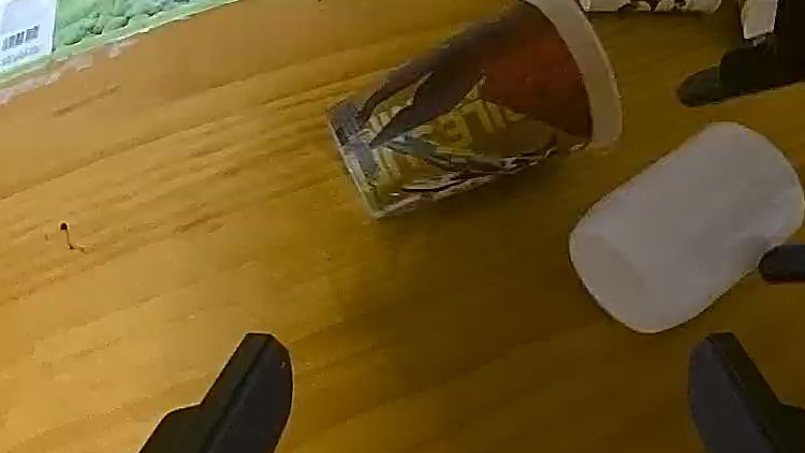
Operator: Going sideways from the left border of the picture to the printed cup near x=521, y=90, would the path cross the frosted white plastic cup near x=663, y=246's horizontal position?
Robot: no
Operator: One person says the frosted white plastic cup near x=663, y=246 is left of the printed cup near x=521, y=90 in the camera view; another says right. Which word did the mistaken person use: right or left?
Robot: left
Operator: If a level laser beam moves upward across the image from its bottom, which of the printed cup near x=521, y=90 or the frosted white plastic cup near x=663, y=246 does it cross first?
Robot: the frosted white plastic cup
